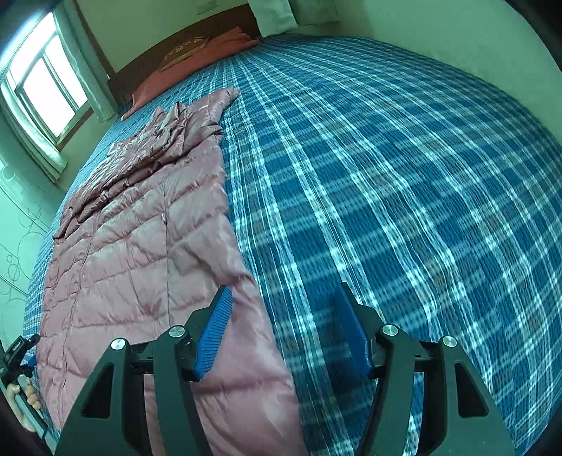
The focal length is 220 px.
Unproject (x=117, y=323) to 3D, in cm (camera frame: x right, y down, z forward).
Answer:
(-15.6, 8.1, 14.4)

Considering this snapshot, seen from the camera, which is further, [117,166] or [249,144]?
[117,166]

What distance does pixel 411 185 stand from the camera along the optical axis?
0.458 feet

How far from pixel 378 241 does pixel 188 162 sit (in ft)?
0.70

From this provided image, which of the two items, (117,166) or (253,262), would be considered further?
(117,166)

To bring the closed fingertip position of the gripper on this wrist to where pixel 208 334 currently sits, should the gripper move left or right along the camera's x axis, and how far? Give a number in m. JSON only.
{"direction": "left", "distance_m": 0.033}

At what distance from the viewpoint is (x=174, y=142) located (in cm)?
25.9

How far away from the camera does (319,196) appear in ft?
0.53

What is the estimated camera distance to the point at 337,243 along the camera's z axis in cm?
13.9

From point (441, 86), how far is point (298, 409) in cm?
41.3

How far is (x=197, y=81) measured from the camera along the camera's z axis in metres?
0.64

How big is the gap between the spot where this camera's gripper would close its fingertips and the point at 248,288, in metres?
0.02

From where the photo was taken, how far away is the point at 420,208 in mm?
130

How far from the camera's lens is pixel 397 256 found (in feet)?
0.40

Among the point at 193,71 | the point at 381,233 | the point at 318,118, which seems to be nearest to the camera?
the point at 381,233

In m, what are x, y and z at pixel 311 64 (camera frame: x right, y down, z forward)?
(0.057, -0.366, 0.350)

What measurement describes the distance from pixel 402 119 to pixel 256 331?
238 mm

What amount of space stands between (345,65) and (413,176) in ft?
1.09

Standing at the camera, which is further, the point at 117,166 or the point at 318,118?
the point at 117,166

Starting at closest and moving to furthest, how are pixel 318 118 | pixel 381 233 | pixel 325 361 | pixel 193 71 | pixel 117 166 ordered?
pixel 325 361, pixel 381 233, pixel 318 118, pixel 117 166, pixel 193 71

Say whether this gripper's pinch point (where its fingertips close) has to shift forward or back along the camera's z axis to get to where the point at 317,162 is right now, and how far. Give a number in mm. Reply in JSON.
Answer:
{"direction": "forward", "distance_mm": 50}

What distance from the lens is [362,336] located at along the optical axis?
74 mm

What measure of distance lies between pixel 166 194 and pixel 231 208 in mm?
87

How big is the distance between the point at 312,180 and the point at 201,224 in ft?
0.32

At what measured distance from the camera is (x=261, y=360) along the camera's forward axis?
0.11 metres

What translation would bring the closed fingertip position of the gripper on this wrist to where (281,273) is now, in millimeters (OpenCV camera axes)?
(-3, -12, 11)

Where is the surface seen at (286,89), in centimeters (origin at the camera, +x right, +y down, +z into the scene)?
(0.3, -23.4, 28.8)
